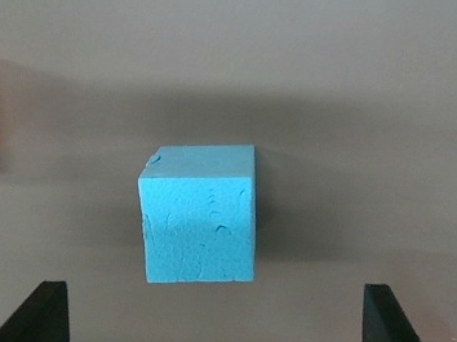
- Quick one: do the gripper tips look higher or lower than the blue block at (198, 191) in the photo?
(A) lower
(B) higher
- (A) lower
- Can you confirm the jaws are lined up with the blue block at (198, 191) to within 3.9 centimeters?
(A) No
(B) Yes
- (B) Yes
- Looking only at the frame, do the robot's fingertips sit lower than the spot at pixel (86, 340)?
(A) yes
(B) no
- (B) no
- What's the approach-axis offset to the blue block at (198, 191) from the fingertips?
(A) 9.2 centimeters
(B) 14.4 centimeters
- (A) 9.2 centimeters
